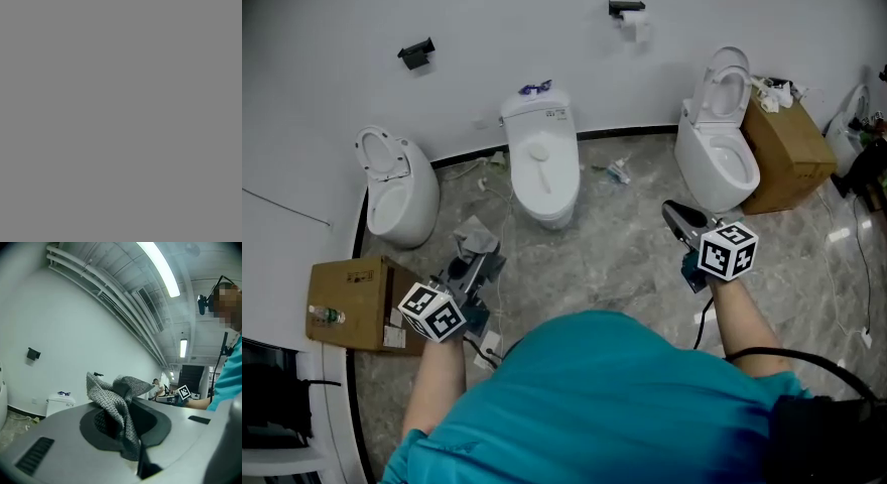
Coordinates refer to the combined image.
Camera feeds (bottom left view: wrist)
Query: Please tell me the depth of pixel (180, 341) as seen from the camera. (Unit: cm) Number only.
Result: 198.3
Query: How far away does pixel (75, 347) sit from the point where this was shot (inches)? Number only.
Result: 41.1
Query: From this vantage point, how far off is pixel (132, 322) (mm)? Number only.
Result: 1681
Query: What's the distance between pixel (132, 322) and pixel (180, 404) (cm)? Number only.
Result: 188.7
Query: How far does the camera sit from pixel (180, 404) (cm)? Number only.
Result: 27.1
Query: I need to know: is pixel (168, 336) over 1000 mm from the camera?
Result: Yes.
